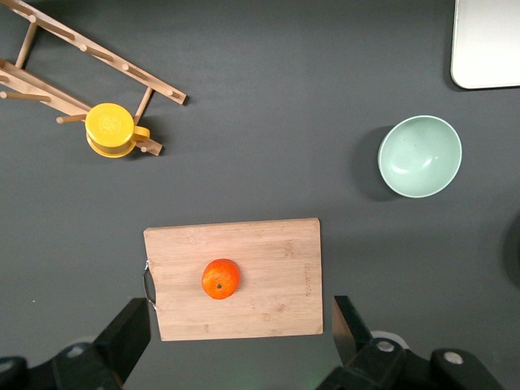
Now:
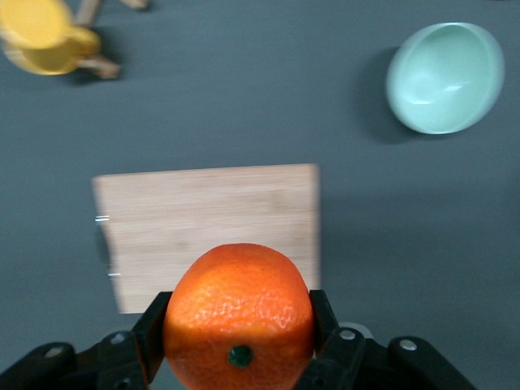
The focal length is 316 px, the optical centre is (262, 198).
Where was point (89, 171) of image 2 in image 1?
[140, 226]
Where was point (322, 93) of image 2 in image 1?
[324, 163]
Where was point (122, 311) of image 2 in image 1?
[160, 338]
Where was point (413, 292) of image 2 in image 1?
[404, 322]
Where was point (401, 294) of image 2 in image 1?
[394, 324]
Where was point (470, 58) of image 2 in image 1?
[439, 139]
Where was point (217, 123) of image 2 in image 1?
[239, 188]
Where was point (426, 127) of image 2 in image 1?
[408, 191]
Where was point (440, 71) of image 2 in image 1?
[418, 147]
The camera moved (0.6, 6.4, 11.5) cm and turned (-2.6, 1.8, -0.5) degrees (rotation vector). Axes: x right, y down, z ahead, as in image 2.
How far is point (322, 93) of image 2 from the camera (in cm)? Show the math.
In image 1: (324, 163)
Lens distortion: small
Without the rotation = (324, 163) rotated by (2.6, -1.8, 0.5) degrees = (314, 149)
Parallax in y = 149 - 93 = 56 px
Pixels from centre = 149 - 198 = -49 px
Depth = (focal length · move down - pixels from centre · move ahead) / parallax = (316 · 6.4 - (-49) · 11.5) / 56 = (2022.4 - (-563.5)) / 56 = 2585.9 / 56 = 46.2 cm
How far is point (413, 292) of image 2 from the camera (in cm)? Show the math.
In image 1: (404, 322)
Lens distortion: small
Without the rotation = (404, 322) rotated by (2.6, -1.8, 0.5) degrees = (389, 305)
Parallax in x = 389 - 413 = -24 px
Pixels from centre = 389 - 262 = 127 px
Depth = (focal length · move right - pixels from centre · move ahead) / parallax = (316 · 0.6 - 127 · 11.5) / (-24) = (189.6 - 1460.5) / (-24) = -1270.9 / (-24) = 53.0 cm
